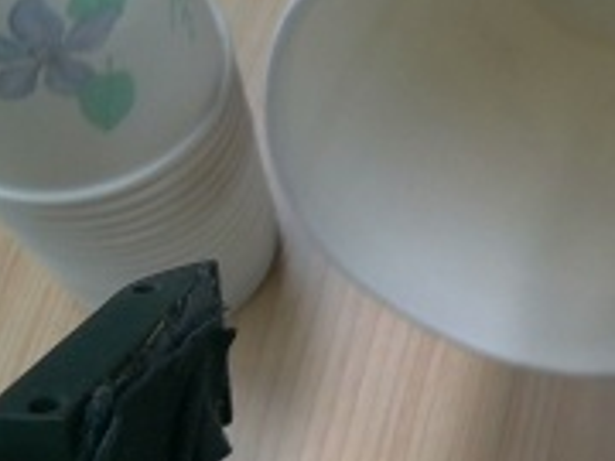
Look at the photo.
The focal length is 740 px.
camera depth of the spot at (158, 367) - 3.2 inches
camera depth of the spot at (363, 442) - 9.1 inches
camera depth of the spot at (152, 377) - 3.2 inches
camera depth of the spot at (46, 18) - 5.3 inches
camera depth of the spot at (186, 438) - 3.4 inches
